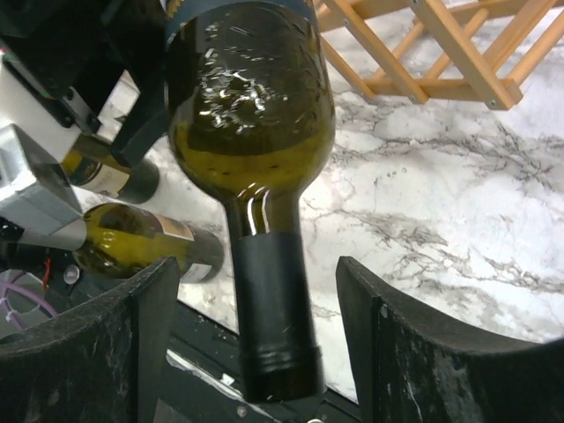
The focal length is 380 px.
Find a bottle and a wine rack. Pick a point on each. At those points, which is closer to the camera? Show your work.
Bottle: pixel (121, 237), depth: about 35.0 cm
Wine rack: pixel (450, 24), depth: about 26.4 cm
Compare the depths: 26.4 < 35.0
Closer: wine rack
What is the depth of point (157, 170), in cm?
58.6
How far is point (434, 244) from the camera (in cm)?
43.8
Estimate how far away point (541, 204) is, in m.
0.411
